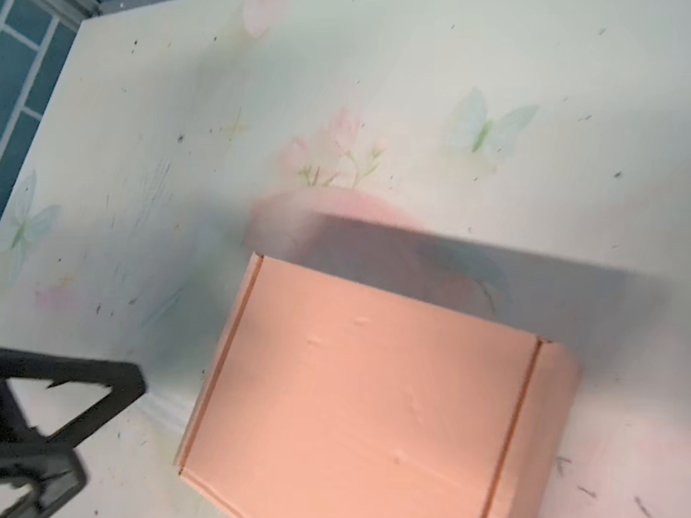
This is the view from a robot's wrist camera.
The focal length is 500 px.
> What's the depth to the spot at x=680, y=122? A rough figure will do. Don't use digits.
nineteen centimetres
> How far are the spot at x=616, y=90 and the spot at x=680, y=122 from each other? A rough figure will do. Don't use digits.
three centimetres
> How far back from the lens is the spot at x=508, y=114? A rough figure will do. Don't use digits.
twenty-four centimetres
> From the viewpoint of this shot, is the spot at x=616, y=90 under 50 centimetres away?
yes
> How far away does the spot at x=461, y=242 sit from the point where this was shot? A rough figure will do. Don't use digits.
twenty-three centimetres
> Could you estimate how far the spot at x=68, y=294 is from the camera? A rough figure will do. Don't use digits.
forty-five centimetres
